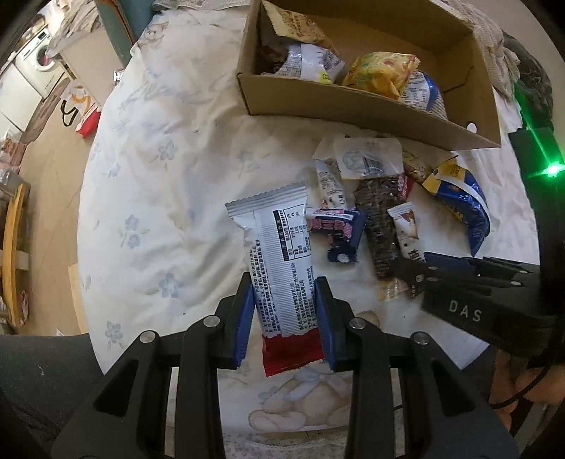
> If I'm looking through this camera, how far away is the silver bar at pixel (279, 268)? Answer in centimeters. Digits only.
10.7
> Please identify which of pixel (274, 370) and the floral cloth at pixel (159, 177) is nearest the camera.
pixel (274, 370)
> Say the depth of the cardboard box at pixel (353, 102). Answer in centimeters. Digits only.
14.9
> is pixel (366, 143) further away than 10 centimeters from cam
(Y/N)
Y
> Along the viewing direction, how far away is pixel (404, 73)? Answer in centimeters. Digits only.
14.5
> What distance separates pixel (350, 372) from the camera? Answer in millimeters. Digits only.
146
